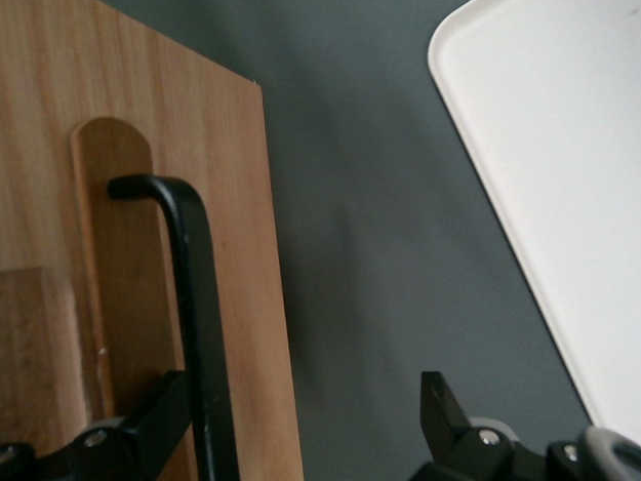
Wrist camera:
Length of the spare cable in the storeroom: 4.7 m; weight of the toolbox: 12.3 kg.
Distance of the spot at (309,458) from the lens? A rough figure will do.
430 mm

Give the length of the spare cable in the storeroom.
4.7 m

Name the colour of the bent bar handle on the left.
Black

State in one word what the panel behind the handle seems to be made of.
Wood

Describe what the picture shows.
A wooden panel with a black bar handle is on the left, a white object with a rounded corner is on the right, a dark grey surface lies between them, and black gripper parts show along the bottom edge.

